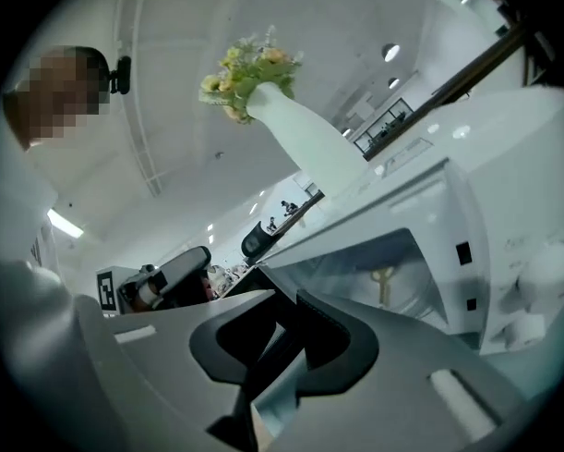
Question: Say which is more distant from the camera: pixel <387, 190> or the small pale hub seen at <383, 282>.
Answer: small pale hub seen at <383, 282>

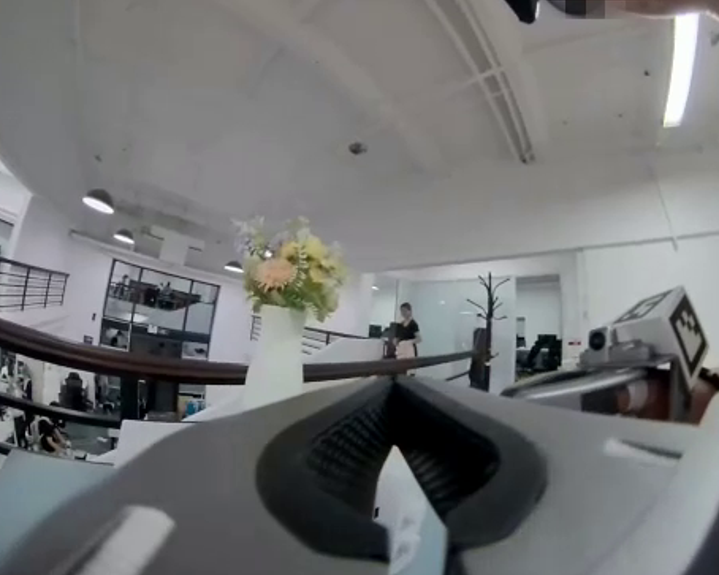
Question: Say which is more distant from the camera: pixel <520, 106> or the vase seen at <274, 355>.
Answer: pixel <520, 106>

